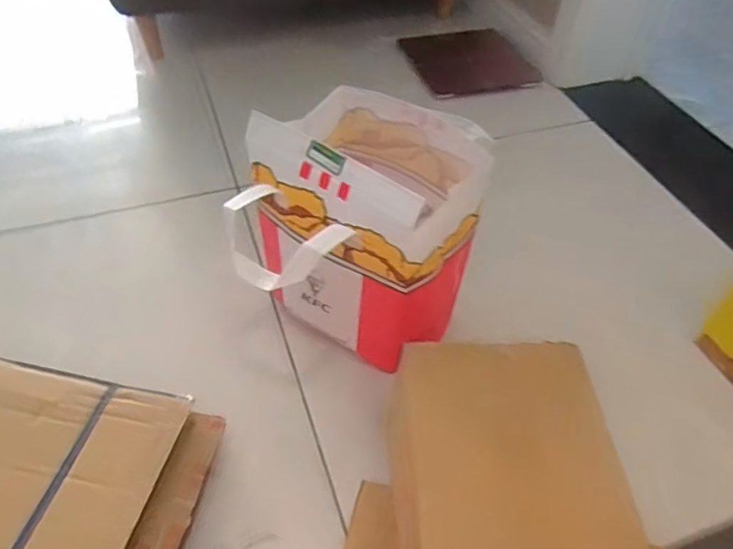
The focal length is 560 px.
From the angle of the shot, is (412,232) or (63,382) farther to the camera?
(63,382)

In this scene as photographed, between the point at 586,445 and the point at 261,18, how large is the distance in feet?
4.187

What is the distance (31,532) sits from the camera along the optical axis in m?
0.611

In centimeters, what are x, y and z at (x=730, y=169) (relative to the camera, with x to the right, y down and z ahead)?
(81.3, -23.4, 125.7)

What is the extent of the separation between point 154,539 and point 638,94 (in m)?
1.349

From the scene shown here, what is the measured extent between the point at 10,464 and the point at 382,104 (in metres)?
0.649

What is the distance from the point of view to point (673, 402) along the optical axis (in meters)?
0.804

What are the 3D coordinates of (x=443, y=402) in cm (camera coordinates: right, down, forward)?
(7.5, 12.5, 55.3)

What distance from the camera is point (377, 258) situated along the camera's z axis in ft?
2.116

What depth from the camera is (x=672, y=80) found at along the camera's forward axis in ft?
4.403

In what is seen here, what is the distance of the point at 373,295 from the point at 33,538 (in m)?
0.458

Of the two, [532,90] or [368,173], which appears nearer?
[368,173]

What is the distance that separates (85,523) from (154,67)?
41.77 inches

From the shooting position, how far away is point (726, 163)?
1263 mm

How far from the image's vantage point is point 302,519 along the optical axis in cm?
69.7

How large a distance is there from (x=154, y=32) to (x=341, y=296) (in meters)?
0.919

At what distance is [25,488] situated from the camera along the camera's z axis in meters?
0.673

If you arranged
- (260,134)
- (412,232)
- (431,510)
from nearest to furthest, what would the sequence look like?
(431,510) < (412,232) < (260,134)

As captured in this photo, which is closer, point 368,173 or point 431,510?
point 431,510

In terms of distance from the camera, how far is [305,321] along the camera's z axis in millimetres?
831

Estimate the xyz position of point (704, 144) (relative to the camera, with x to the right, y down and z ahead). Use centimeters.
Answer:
(77.0, -29.7, 128.1)

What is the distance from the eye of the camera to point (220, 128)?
1202 millimetres

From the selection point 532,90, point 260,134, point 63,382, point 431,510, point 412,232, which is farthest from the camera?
point 532,90
